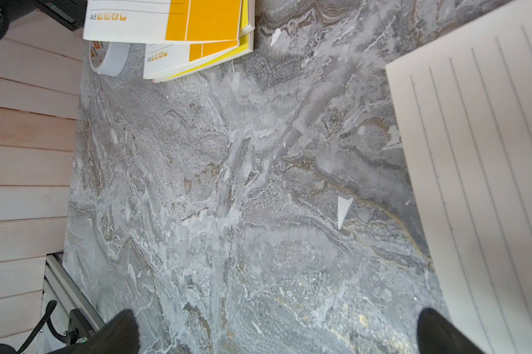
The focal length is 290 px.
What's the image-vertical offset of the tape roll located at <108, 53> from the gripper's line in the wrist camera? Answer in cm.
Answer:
up: 3.8
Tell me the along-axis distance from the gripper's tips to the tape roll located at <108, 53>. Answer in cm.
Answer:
34.6
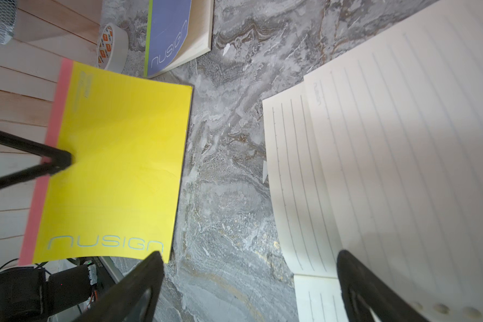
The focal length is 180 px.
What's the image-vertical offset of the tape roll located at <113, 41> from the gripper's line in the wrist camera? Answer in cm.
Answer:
up: 11.8
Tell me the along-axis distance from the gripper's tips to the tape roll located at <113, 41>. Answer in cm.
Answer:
33.6
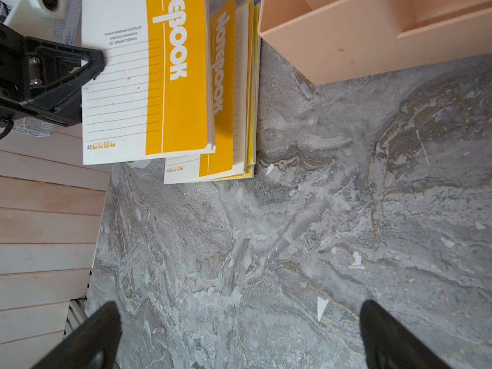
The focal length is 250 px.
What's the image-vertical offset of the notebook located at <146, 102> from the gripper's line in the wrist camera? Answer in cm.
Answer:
up: 4.1
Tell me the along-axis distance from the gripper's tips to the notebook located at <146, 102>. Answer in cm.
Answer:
17.7
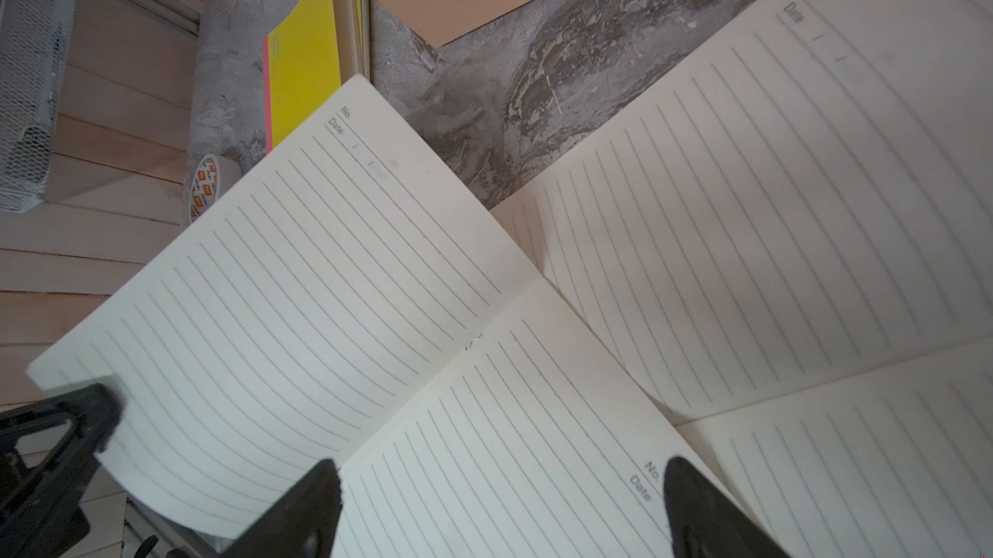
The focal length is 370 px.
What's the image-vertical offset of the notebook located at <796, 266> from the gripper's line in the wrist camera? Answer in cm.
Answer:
up: 2.6
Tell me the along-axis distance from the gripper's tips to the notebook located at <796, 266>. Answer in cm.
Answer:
6.7
